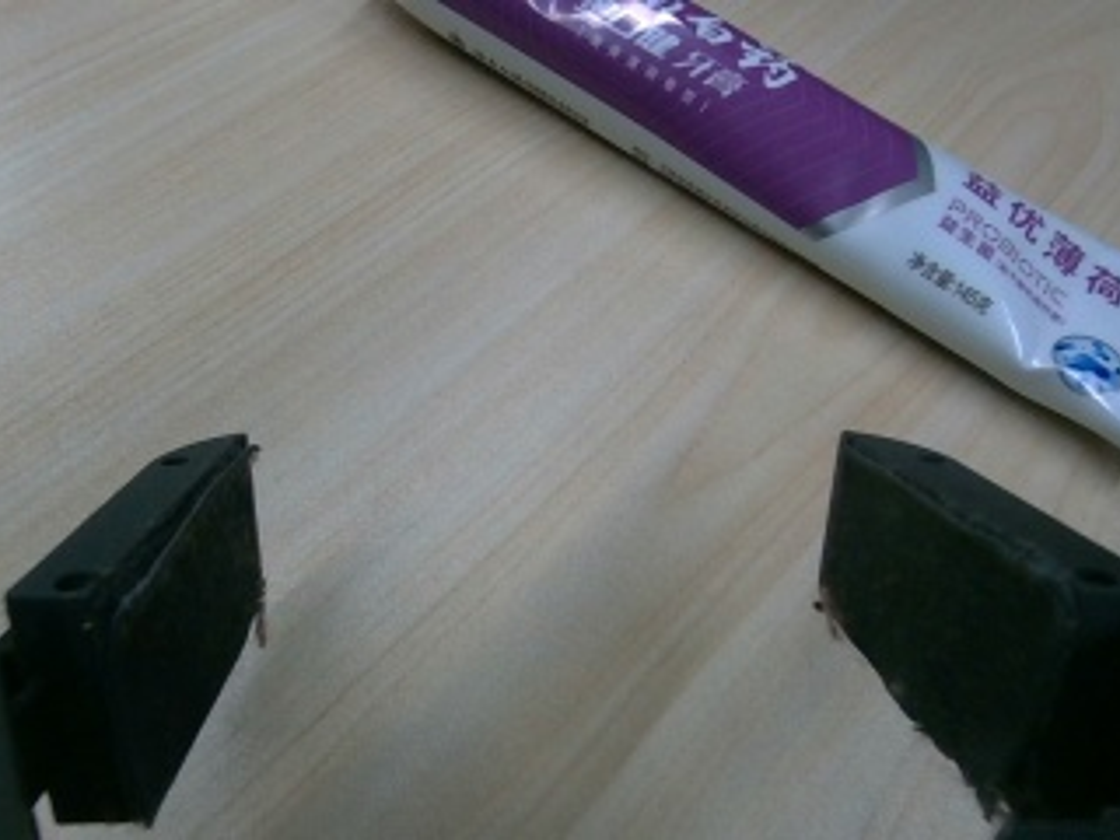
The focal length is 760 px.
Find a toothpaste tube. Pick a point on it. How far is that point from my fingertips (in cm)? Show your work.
Where the fingertips would meet: pixel (548, 470), depth: about 11.4 cm
Toothpaste tube: pixel (1048, 306), depth: about 14.2 cm
Ahead = object depth - fingertip depth = 14.2 - 11.4 = 2.8 cm
Right of the fingertips: about 9.7 cm
Down from the fingertips: about -2.9 cm
Total distance = sqrt(ahead^2 + right^2 + down^2) = sqrt(2.8^2 + 9.7^2 + (-2.9)^2) = 10.5 cm
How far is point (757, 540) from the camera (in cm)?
12.9
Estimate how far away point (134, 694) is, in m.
0.065
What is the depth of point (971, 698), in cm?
7.0
